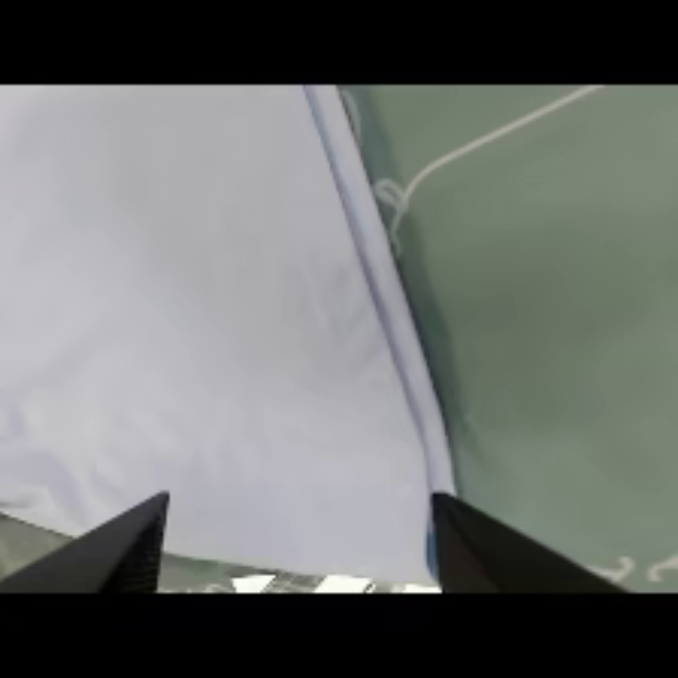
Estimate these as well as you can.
(1) Tell me the distance from the viewpoint to the spot at pixel (189, 340). Give it in centimeters. Just the number.
Solution: 25.0
(2) Which one is farther, camera-wise: the spot at pixel (591, 555) or the spot at pixel (59, 125)?
Solution: spot at pixel (59, 125)
(3) So how far is the spot at pixel (558, 510) from the spot at pixel (89, 555) (centimeters)? Just the number.
Solution: 12.7
(4) Quick one: depth of the spot at pixel (558, 510) (centimeters)? Just the number.
Solution: 19.5
(5) Which one is closer up, the spot at pixel (458, 422) or the spot at pixel (89, 555)?
Solution: spot at pixel (89, 555)
(6) Distance of the spot at pixel (667, 364) from the lens (centimeters)? Just the number.
Solution: 16.5
